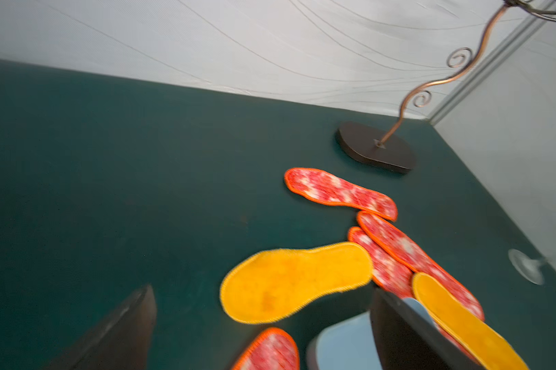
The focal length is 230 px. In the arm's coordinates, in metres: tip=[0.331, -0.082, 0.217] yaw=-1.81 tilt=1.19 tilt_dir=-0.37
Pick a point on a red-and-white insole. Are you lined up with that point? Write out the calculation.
Red-and-white insole: pixel (326, 189)
Spot straight below the gripper: (203, 352)
Offset right in the image ≈ 0.187 m
Offset up in the image ≈ 0.238 m
Image right, in the arm's axes = (cos(yaw), sin(yaw)) = (cos(-1.81), sin(-1.81)) = (-0.237, -0.972)
Image up, in the arm's axes = (-sin(yaw), cos(yaw)) = (0.972, -0.237)
Move = offset right · image right + offset up · image up = 0.187 · (-0.237, -0.972) + 0.238 · (0.972, -0.237) = (0.187, -0.238) m
New position = tip + move = (0.331, -0.082) + (0.187, -0.238) = (0.518, -0.320) m
Distance to move = √(0.187² + (-0.238)²) = 0.303 m
Lined up (within 0.02 m)? 0.303 ≥ 0.02, so no
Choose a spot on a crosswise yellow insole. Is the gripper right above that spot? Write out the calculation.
Crosswise yellow insole: pixel (280, 279)
Spot straight below the gripper: (203, 352)
Offset right in the image ≈ 0.088 m
Offset up in the image ≈ 0.077 m
Image right, in the arm's axes = (cos(yaw), sin(yaw)) = (cos(-1.81), sin(-1.81)) = (-0.237, -0.972)
Image up, in the arm's axes = (-sin(yaw), cos(yaw)) = (0.972, -0.237)
Move = offset right · image right + offset up · image up = 0.088 · (-0.237, -0.972) + 0.077 · (0.972, -0.237) = (0.054, -0.104) m
New position = tip + move = (0.331, -0.082) + (0.054, -0.104) = (0.385, -0.186) m
Distance to move = √(0.054² + (-0.104)²) = 0.117 m
Lined up (within 0.02 m)? 0.117 ≥ 0.02, so no
